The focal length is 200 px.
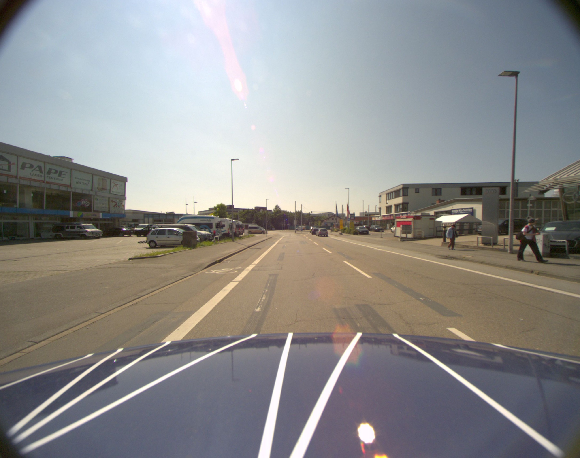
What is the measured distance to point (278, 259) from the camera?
11.1 meters

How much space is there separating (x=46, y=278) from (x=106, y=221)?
38.5 metres

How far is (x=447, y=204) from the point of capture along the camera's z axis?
32.4 metres

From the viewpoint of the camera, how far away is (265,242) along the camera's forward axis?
23.8 m

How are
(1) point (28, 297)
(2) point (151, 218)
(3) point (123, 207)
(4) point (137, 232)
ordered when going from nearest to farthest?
(1) point (28, 297) → (4) point (137, 232) → (3) point (123, 207) → (2) point (151, 218)

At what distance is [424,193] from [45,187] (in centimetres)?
6481

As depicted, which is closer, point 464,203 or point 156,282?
point 156,282

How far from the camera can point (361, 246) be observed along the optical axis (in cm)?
1806

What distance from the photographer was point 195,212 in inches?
2060

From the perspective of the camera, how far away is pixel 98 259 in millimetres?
11568

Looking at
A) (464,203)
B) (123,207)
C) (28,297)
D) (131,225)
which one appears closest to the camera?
(28,297)

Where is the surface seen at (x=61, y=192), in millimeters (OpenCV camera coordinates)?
(-33479, -5657, 29680)

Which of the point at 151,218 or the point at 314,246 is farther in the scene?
the point at 151,218

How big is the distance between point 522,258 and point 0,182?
4355 centimetres

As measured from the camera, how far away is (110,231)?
32.5 meters

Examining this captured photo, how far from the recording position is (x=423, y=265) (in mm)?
8728

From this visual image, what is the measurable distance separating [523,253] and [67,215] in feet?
150

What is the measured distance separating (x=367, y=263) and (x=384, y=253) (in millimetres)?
4529

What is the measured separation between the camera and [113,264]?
970cm

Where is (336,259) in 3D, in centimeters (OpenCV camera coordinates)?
(231, 143, 1041)

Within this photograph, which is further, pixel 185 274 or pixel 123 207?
pixel 123 207

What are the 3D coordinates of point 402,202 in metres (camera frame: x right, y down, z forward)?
(25.55, -6.66, 46.68)

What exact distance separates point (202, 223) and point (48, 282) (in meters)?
15.3
